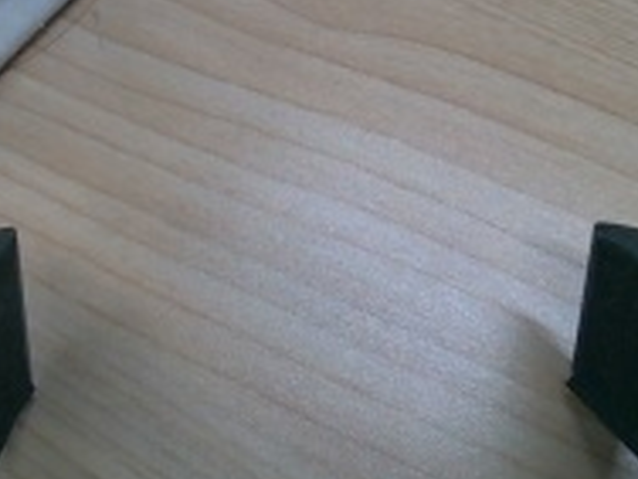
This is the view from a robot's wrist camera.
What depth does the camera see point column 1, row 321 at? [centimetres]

7.8 centimetres.

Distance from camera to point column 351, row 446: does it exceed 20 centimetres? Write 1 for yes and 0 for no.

0

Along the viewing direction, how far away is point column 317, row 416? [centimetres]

10.4 centimetres.

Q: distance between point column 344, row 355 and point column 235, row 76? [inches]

2.1 inches.

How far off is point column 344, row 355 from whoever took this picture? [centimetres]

10.9 centimetres.

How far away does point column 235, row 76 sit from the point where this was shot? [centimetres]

13.1 centimetres.

